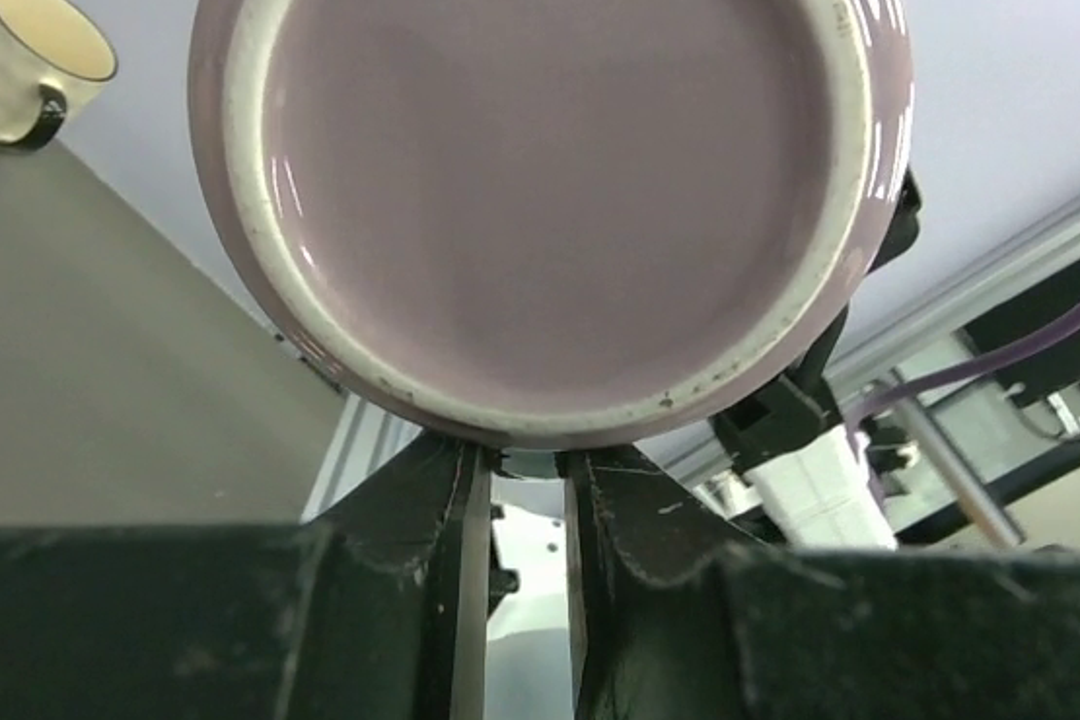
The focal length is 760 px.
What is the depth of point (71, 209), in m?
0.54
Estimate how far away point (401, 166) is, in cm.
8.5
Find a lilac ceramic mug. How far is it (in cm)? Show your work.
Pixel: (549, 100)
Opposite edges: (193, 138), (905, 138)
Size in pixels = 905 - 193 = 712 px
True size ≈ 7.9 cm
Distance = focal length * true size / size in pixels = 760 * 7.9 / 712 = 8.4 cm
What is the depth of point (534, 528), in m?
0.45
